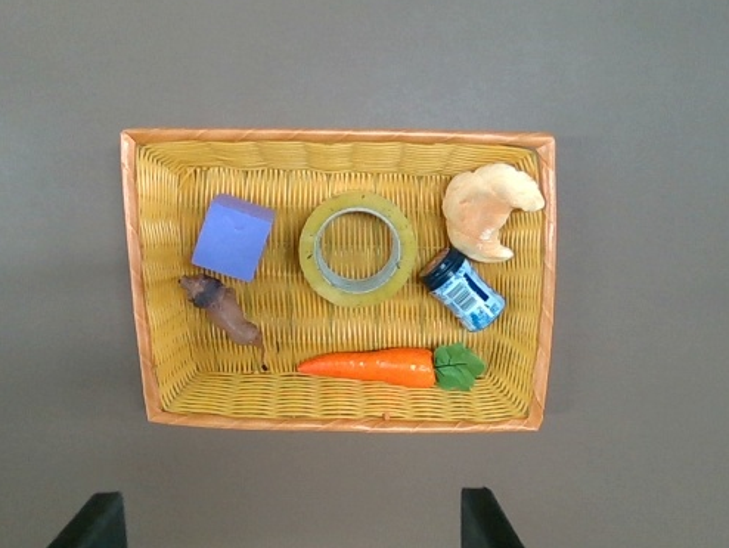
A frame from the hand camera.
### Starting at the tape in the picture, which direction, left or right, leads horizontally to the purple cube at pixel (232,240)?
Left.

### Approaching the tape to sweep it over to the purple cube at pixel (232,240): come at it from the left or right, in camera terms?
Right.

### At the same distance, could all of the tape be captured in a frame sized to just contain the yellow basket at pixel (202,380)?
Yes.

